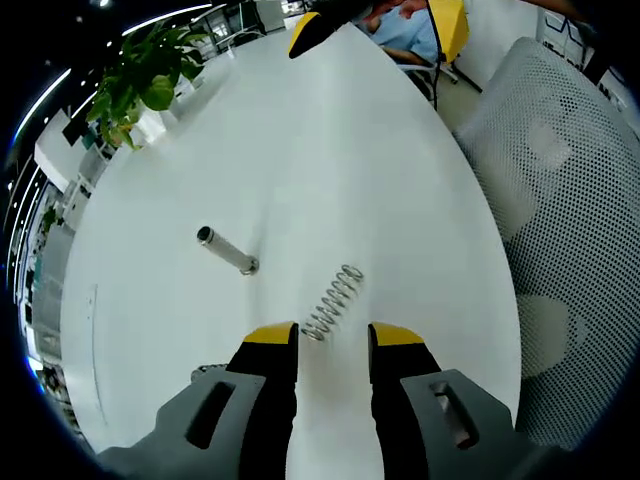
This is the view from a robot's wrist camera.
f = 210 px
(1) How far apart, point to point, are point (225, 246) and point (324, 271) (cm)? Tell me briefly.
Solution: 6.8 cm or so.
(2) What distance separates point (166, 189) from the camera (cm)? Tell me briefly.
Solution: Approximately 23.6 cm.
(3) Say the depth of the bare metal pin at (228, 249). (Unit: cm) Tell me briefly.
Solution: 12.3 cm.
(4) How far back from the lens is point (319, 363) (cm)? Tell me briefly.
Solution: I'd say 11.7 cm.
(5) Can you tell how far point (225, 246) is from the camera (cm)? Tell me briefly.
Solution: About 11.9 cm.
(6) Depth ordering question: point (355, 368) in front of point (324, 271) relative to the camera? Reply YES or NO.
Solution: YES
